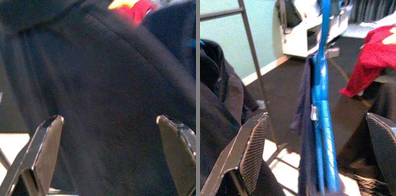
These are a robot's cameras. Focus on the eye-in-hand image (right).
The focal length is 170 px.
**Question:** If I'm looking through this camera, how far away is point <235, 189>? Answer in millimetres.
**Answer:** approximately 71 millimetres

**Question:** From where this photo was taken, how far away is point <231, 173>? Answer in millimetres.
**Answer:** approximately 68 millimetres

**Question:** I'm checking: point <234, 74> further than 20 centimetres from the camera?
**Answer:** yep

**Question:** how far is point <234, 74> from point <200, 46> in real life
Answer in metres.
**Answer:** approximately 0.089 metres

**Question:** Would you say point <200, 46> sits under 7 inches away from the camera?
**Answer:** nope

